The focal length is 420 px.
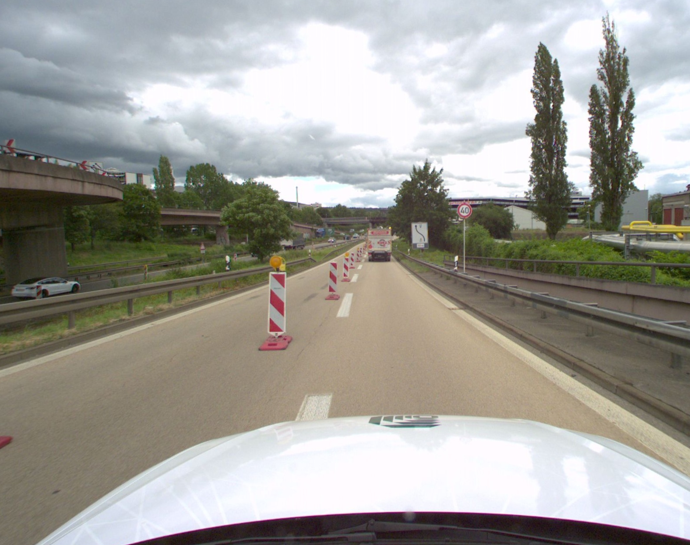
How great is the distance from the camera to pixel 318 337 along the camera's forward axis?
8.30 m

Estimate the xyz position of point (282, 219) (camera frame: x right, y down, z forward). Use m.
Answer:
(-5.60, -5.03, 41.18)

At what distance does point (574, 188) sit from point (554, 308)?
61701 millimetres

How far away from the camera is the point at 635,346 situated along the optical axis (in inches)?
222

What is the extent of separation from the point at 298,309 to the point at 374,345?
5.31 meters

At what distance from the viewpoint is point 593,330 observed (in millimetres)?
6924

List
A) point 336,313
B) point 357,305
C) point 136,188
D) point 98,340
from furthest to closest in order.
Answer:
1. point 136,188
2. point 357,305
3. point 336,313
4. point 98,340

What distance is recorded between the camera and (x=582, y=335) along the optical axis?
6680 mm

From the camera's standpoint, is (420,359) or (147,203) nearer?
(420,359)

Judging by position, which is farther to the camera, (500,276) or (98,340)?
(500,276)

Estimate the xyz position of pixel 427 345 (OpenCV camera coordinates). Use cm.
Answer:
(144, 122, 717)

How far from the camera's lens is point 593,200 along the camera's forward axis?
59.7m

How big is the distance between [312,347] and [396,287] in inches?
470

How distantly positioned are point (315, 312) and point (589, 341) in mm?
6978

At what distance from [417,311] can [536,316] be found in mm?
3411

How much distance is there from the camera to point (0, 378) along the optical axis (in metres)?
6.37

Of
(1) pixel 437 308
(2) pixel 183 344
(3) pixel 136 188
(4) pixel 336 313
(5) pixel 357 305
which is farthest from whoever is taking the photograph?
(3) pixel 136 188

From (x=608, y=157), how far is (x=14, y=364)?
6642 centimetres

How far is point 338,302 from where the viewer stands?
1400 cm

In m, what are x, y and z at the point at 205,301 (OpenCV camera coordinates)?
(-4.33, 0.89, 14.32)

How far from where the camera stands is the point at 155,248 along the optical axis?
8250 centimetres

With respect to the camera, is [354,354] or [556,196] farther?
[556,196]

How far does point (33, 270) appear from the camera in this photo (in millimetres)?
38339
